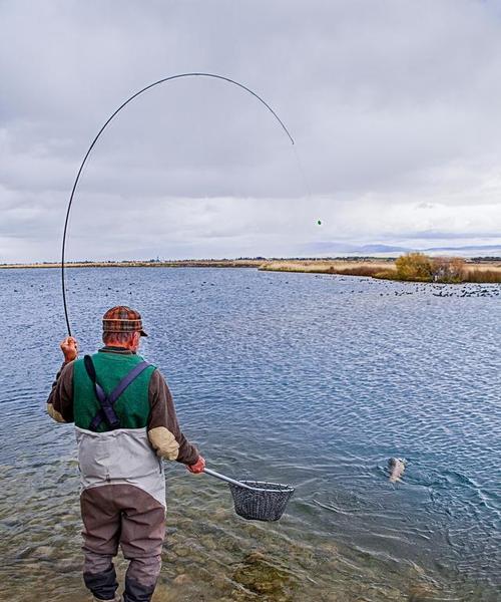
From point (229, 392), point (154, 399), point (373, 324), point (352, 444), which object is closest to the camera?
point (154, 399)

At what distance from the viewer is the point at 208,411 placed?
41.3 feet

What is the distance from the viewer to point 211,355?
1948cm

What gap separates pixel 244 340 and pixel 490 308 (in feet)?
63.4

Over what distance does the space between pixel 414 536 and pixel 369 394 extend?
6.85m

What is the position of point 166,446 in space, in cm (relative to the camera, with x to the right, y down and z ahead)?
(-62, 109, 418)

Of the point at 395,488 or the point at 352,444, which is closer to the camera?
the point at 395,488

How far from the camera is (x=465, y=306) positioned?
3653 centimetres

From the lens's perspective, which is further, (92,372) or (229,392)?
(229,392)

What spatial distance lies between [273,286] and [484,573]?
192ft

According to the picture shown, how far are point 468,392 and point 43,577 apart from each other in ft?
36.4

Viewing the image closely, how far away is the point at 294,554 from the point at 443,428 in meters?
5.79

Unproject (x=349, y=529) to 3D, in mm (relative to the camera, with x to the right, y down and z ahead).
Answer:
(1278, 2953, 7273)

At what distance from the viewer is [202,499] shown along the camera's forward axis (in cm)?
802

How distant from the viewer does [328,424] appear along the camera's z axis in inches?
455

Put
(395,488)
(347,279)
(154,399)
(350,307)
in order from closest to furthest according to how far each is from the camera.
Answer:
(154,399), (395,488), (350,307), (347,279)

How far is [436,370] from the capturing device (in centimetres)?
1670

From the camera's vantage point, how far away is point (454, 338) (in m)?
22.9

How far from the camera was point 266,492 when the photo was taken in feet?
19.3

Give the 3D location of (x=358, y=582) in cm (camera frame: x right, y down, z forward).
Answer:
(115, 299, 598)

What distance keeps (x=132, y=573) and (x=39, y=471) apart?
537 cm

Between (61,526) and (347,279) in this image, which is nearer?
(61,526)

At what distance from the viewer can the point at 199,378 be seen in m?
15.9
